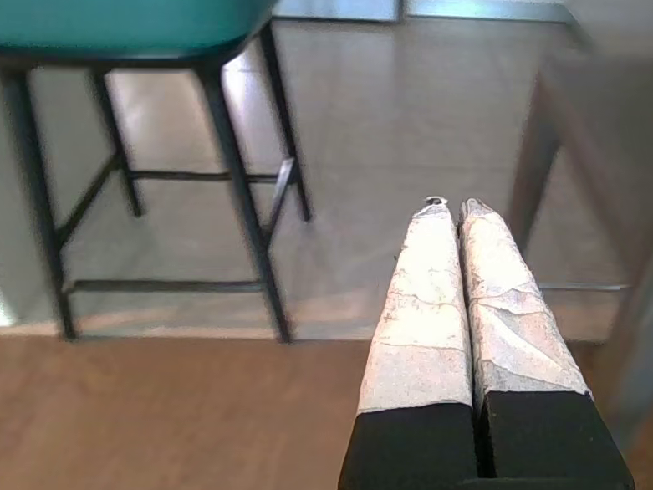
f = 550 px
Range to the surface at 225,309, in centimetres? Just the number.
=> 113.1
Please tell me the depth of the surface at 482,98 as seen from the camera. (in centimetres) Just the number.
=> 180.5
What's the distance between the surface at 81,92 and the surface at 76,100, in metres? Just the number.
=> 0.033
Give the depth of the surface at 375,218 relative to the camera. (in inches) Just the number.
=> 52.7
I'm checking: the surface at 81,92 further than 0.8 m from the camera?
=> Yes.
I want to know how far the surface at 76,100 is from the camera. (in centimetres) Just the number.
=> 129.2
